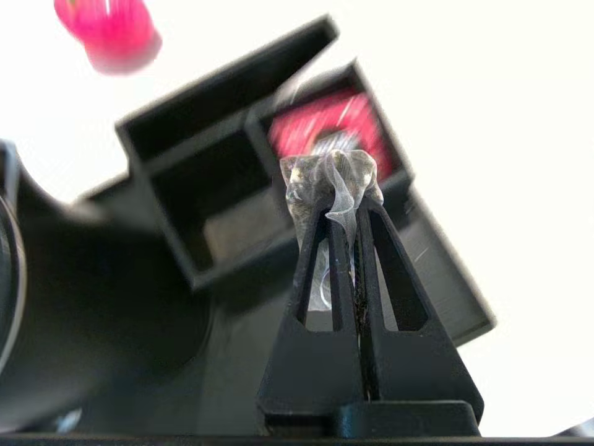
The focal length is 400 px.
The distance from the camera to pixel 63,288 is 19 cm.
In this image, the depth of pixel 99,23 is roughly 35 cm.
The straight-line distance between pixel 63,288 and pixel 587,171 is 36 cm.
From the lens, pixel 437,282 is about 30 cm away.
The image puts pixel 587,171 at a depth of 31 cm.
The distance between the camera and pixel 426,135 comes out to 34 cm.
The estimated distance from pixel 536,152 to pixel 192,381 is 33 cm.
Measured from the camera, pixel 536,152 is 32 cm away.
